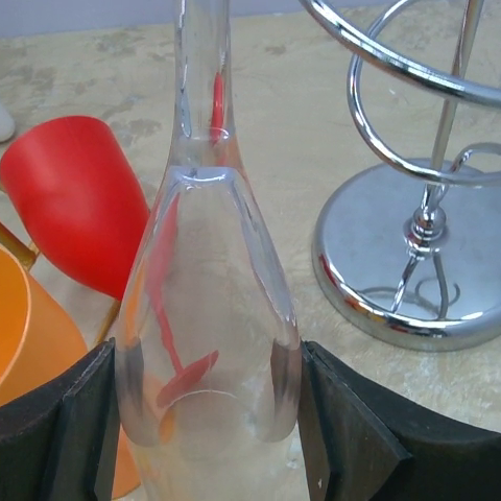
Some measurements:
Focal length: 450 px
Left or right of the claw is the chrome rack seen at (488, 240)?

right

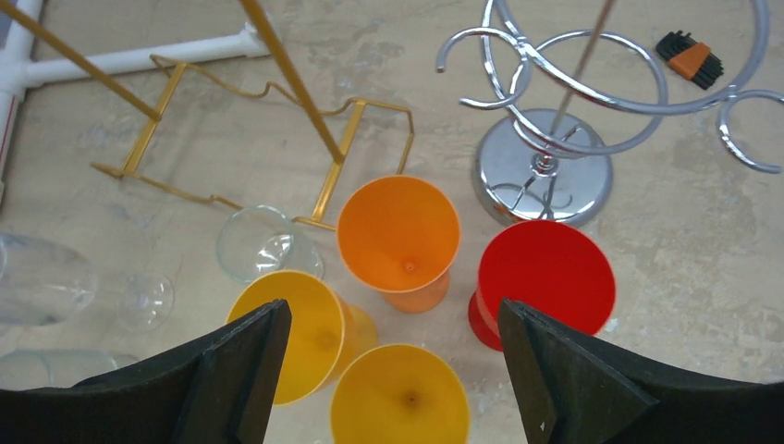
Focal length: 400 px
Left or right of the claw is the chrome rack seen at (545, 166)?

right

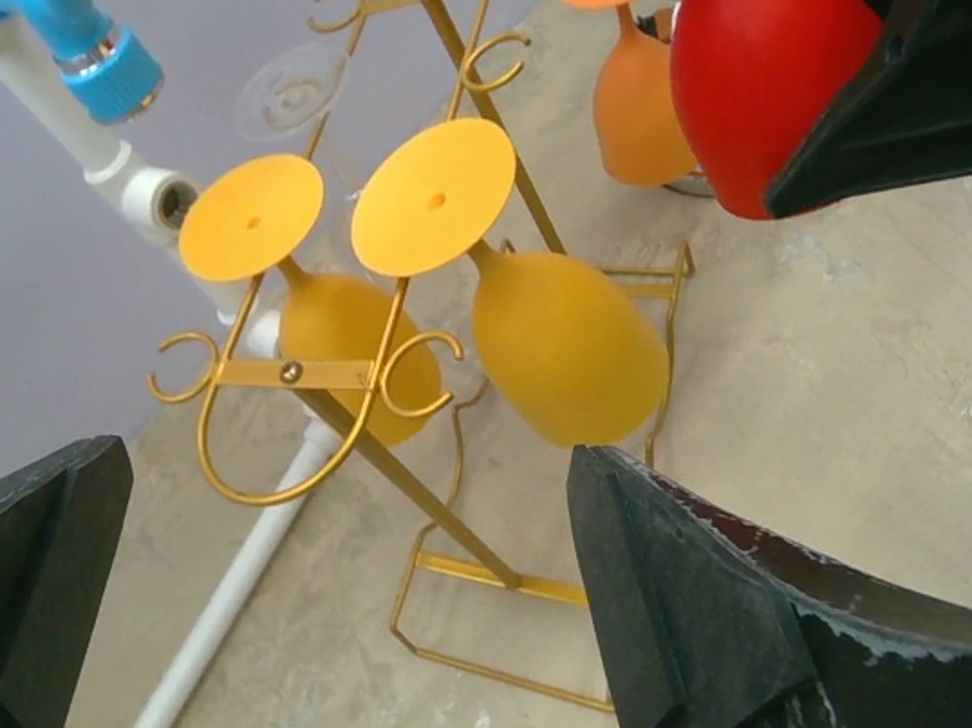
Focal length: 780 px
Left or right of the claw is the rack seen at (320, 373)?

left

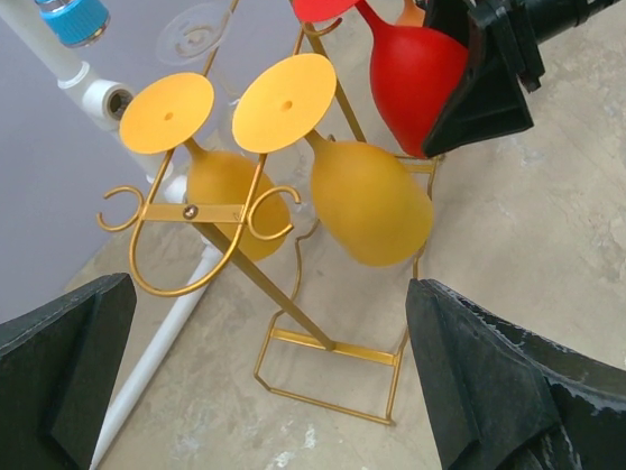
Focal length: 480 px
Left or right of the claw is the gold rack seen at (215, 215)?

left

